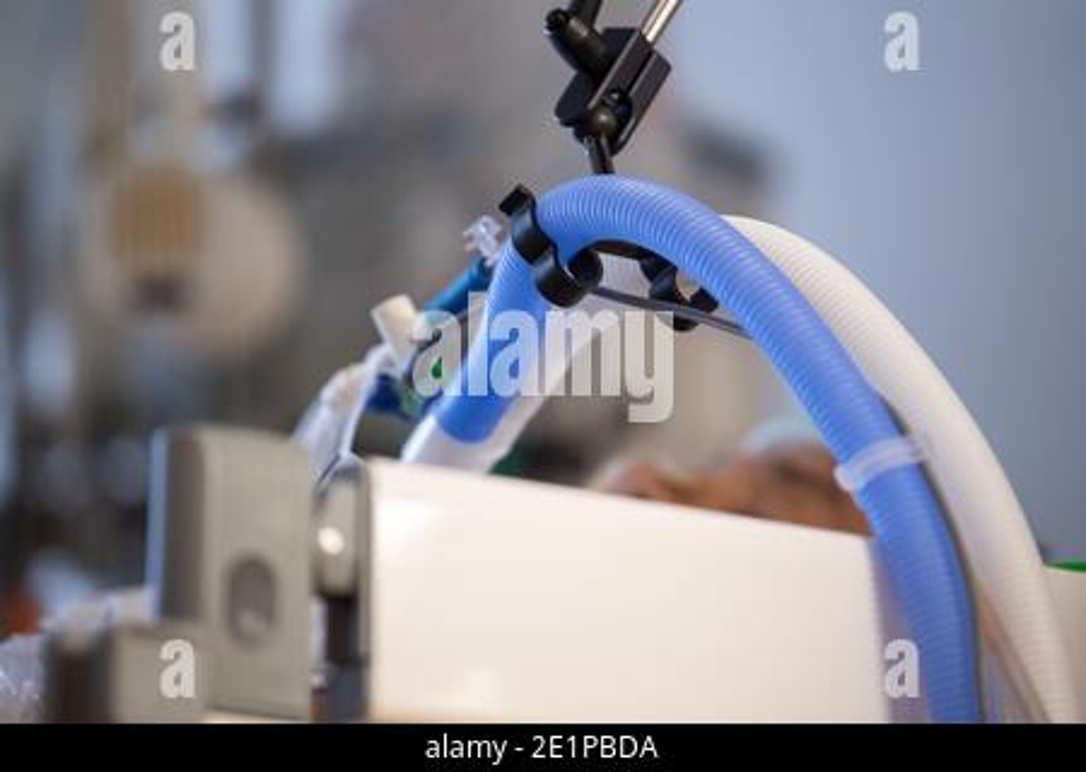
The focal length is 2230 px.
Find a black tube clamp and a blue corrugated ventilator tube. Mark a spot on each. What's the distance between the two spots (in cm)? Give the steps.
Black tube clamp: at (546, 254), depth ≈ 128.7 cm
Blue corrugated ventilator tube: at (795, 360), depth ≈ 112.1 cm
Gap in the image plane ≈ 14.0 cm
Depth gap = 128.7 − 112.1 = 16.6 cm
Distance = √(gap in the image plane² + depth gap²) = √(14.0² + 16.6²) = 21.7 cm
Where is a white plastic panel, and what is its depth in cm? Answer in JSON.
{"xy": [614, 611], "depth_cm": 99.5}
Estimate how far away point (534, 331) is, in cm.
133.4
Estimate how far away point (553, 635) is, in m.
0.979
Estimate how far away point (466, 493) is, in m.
0.976
